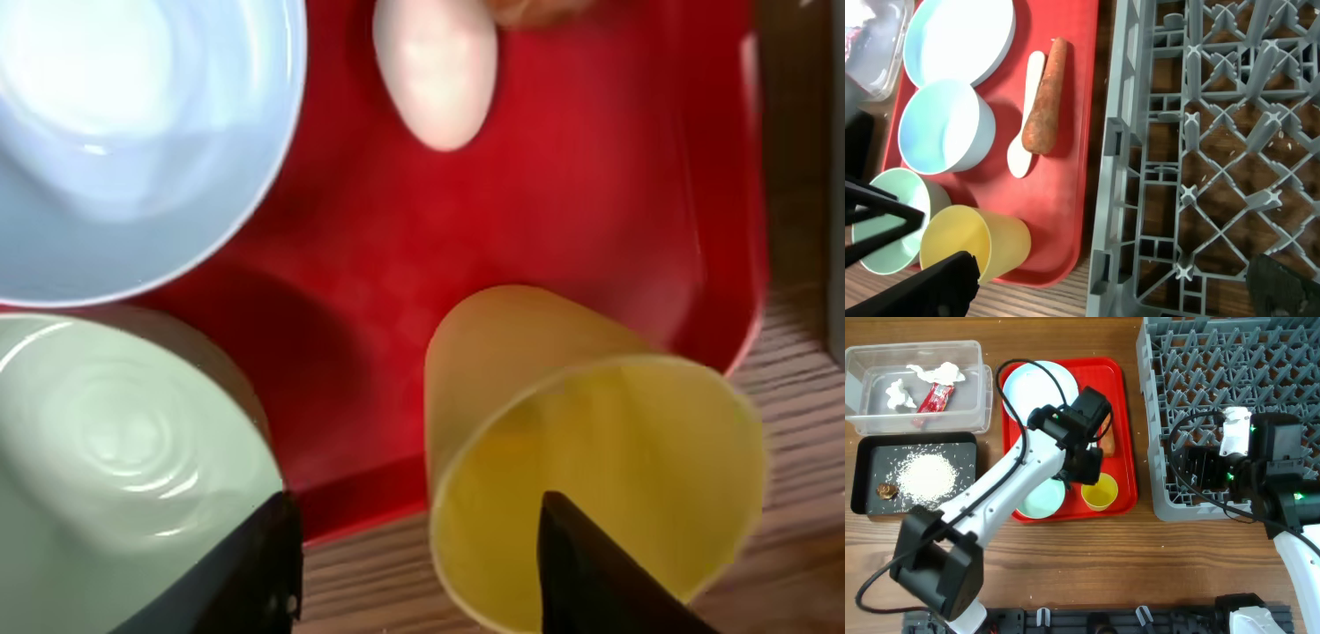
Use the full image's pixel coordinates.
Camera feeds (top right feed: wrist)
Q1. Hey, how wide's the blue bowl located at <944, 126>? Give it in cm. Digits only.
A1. 12

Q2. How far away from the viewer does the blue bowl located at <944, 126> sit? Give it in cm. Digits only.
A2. 38

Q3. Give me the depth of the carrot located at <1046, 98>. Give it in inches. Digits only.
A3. 12

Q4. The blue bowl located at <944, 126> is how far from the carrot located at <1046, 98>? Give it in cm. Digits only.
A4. 17

